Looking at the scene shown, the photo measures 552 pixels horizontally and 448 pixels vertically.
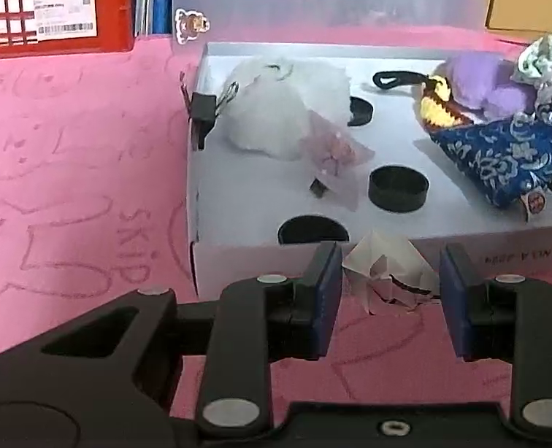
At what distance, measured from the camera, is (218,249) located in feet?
0.728

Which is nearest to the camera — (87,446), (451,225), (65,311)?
(87,446)

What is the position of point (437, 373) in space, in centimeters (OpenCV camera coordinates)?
(6.4, 6.4, 21.5)

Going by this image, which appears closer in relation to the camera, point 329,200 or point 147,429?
point 147,429

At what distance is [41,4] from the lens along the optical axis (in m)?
0.429

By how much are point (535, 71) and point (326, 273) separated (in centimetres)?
30.2

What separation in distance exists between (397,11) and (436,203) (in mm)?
284

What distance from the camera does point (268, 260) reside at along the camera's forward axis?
8.92 inches

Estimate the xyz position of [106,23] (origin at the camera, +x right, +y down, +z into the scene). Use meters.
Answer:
(-0.159, -0.171, 0.453)

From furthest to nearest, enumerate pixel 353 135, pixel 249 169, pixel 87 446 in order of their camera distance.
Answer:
pixel 353 135, pixel 249 169, pixel 87 446

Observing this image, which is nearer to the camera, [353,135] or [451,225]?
[451,225]

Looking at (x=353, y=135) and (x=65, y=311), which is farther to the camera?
(x=353, y=135)

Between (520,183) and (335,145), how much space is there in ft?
0.356

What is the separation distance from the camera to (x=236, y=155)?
1.055 feet

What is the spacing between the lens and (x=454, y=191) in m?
0.311

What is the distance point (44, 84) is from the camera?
1.340 ft

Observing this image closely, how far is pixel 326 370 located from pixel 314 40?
348mm

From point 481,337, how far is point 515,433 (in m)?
0.038

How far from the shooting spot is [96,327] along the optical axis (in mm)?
90

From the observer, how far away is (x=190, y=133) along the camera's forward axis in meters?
0.293

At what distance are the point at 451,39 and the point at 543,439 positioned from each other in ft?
1.672

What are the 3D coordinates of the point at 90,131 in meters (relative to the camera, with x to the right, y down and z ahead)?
(-0.127, -0.057, 0.351)

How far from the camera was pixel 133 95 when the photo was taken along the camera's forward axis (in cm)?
39.8
